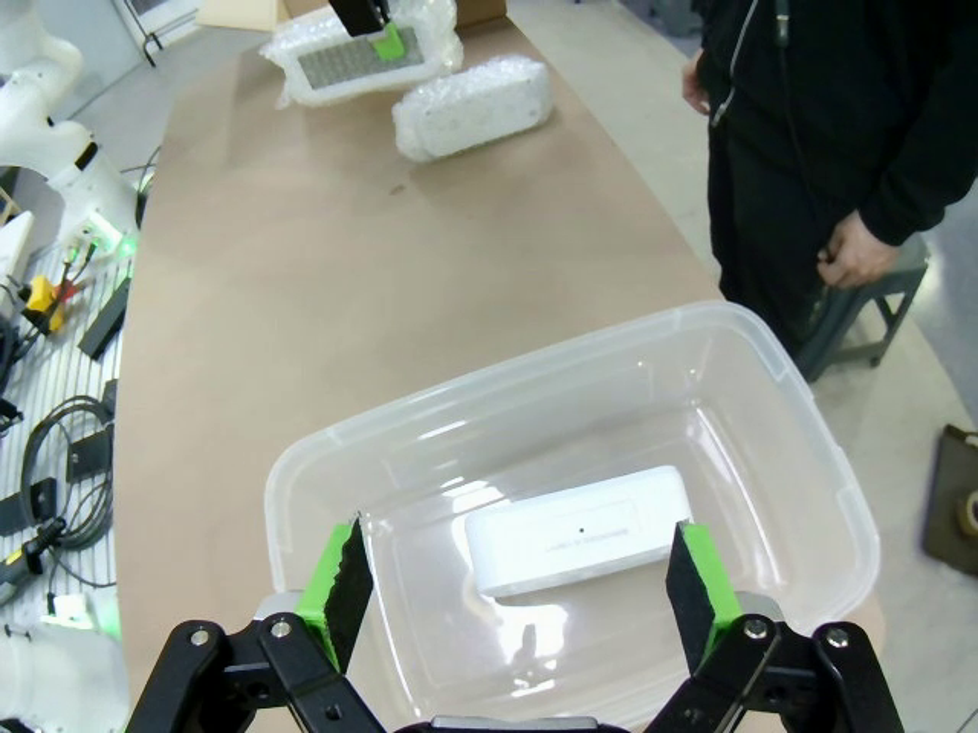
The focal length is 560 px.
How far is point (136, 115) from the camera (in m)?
2.693
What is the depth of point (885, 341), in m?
1.235
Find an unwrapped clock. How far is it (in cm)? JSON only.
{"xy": [581, 550], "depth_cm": 30.1}
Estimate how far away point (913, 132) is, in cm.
39.7
